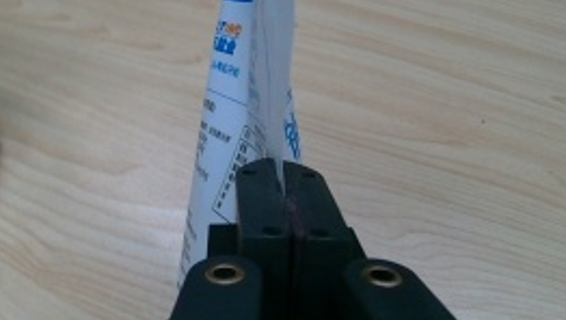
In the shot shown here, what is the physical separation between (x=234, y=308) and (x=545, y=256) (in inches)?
8.88

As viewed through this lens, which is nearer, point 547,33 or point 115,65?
point 115,65

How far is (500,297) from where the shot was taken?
0.743 ft

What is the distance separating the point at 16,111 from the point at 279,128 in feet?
0.798

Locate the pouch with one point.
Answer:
(245, 109)

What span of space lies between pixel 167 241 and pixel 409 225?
0.413 feet

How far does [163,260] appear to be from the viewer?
229 millimetres

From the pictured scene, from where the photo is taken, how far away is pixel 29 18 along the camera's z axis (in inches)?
13.68

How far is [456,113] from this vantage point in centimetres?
30.1

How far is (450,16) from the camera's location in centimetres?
36.3

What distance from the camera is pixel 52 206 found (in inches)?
9.62

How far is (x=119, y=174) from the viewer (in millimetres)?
261

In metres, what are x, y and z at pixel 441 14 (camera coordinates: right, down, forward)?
(0.116, -0.108, 0.365)

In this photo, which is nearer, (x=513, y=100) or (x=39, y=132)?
(x=39, y=132)

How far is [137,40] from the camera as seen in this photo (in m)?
0.335

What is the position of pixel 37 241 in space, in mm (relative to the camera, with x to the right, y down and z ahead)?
(-129, 43, 231)

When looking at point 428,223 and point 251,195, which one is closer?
point 251,195

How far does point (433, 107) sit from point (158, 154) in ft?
0.564
